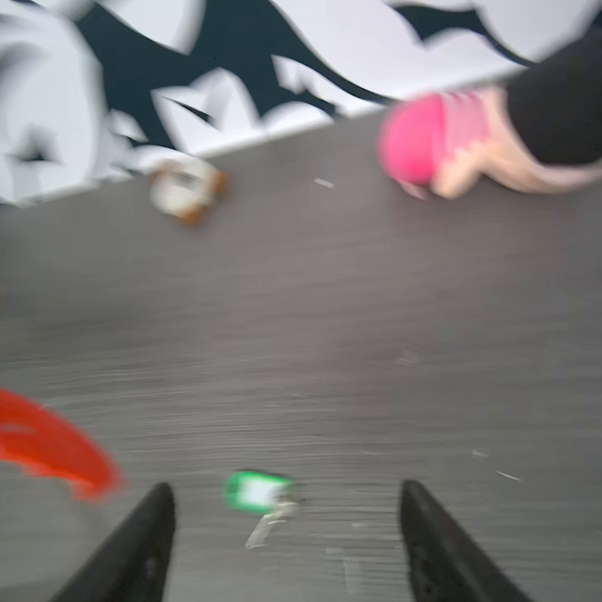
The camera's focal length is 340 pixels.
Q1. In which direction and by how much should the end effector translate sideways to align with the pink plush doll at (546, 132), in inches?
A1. right 7.4in

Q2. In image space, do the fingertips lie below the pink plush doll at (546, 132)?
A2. yes

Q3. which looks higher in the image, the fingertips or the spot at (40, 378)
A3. the spot at (40, 378)

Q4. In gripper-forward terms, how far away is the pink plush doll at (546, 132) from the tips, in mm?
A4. about 205mm

